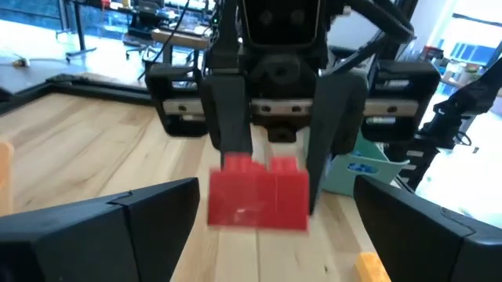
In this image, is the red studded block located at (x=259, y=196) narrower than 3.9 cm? Yes.
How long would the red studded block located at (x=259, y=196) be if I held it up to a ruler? 3.2 cm.
